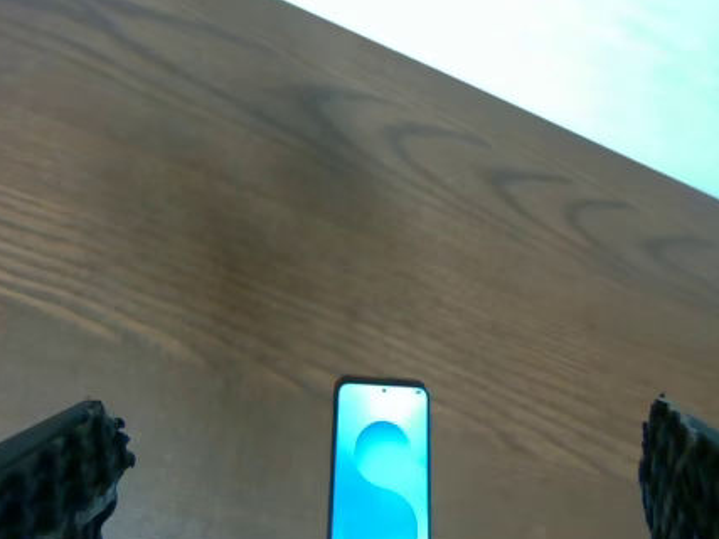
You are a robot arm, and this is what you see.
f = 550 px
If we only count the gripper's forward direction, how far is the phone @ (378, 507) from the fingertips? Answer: 19.4 cm.
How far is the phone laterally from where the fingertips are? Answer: 0.7 cm to the left.
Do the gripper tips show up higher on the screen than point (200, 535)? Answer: Yes.
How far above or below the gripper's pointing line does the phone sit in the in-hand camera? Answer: 26.3 cm down.
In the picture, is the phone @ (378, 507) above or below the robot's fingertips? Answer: Below.
